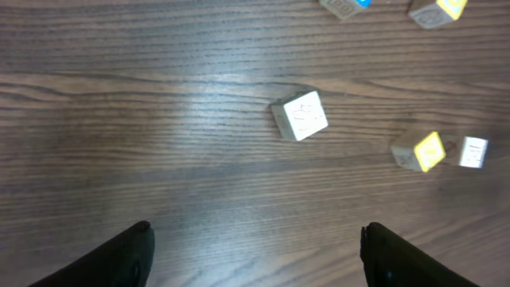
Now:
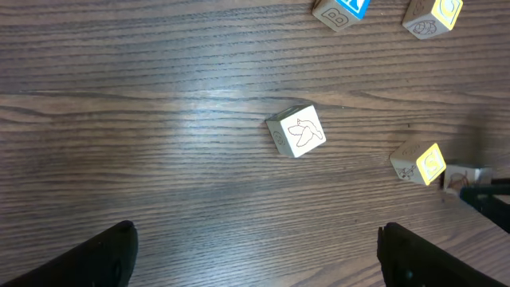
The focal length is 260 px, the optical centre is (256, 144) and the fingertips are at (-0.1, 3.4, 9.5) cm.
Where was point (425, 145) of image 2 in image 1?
[425, 134]
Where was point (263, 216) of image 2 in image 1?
[265, 197]
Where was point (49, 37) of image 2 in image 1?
[67, 20]
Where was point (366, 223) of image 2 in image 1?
[364, 207]
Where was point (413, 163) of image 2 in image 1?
[412, 151]
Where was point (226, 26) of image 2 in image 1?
[234, 12]
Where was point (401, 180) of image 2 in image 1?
[400, 167]
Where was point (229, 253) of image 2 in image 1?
[233, 230]
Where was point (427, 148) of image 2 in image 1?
[427, 137]
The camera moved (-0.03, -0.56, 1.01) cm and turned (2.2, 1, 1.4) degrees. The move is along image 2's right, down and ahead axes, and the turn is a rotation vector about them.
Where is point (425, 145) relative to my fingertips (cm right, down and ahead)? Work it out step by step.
Match in image 1: (425, 134)
Lens distortion: small
Corrected for the turn = (425, 134) rotated by (-2.2, -1, -1.4) degrees = (418, 140)
Parallax in x = 418 - 425 = -7 px, too small to triangulate
Depth by eye ~ 24.0 cm
Right of the camera ~ 15.8 cm
Down from the camera ~ 0.1 cm
Offset = (right, down, depth) - fingertips = (15.8, 0.1, 24.0) - (-0.1, 3.4, 9.5) = (15.9, -3.3, 14.5) cm
Is that point where the fingertips would close? no
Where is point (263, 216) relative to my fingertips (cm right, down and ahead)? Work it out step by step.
Match in image 1: (265, 197)
Lens distortion: small
Corrected for the turn = (265, 197) rotated by (-2.2, -1, -1.4) degrees = (262, 207)
Parallax in y = 207 - 216 = -9 px, too small to triangulate
Depth by eye ~ 21.9 cm
Right of the camera = (x - centre x) * depth / focal length = (263 - 256) * 21.9 / 260 = 0.6 cm
Down from the camera = (y - centre y) * depth / focal length = (216 - 144) * 21.9 / 260 = 6.1 cm
Offset = (right, down, depth) - fingertips = (0.6, 6.1, 21.9) - (-0.1, 3.4, 9.5) = (0.7, 2.7, 12.4) cm
Is that point where the fingertips would close? no
